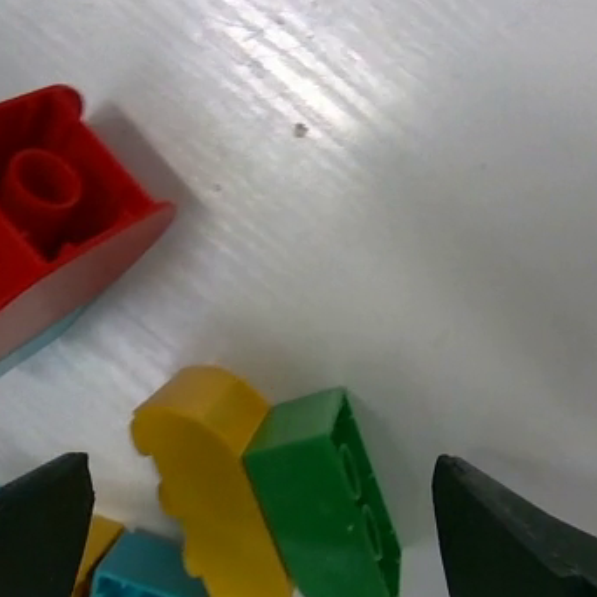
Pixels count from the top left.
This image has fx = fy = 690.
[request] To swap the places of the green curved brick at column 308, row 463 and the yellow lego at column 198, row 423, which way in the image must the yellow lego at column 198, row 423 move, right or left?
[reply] right
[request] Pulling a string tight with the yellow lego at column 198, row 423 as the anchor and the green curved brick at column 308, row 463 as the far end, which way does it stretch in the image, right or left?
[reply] right
